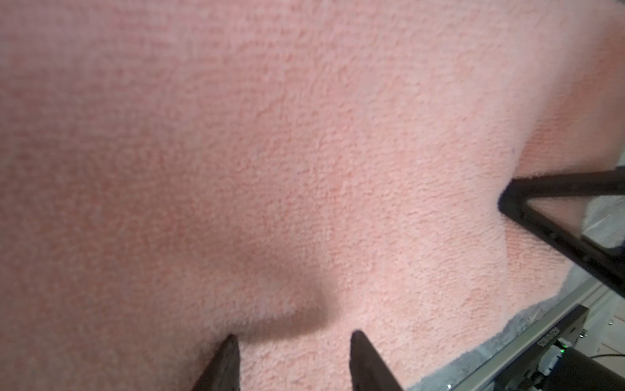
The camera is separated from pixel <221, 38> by 6cm.
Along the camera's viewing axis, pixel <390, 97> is 9cm out.
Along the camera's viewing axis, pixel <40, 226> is 6cm out.
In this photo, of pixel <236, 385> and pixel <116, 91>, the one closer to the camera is pixel <116, 91>.
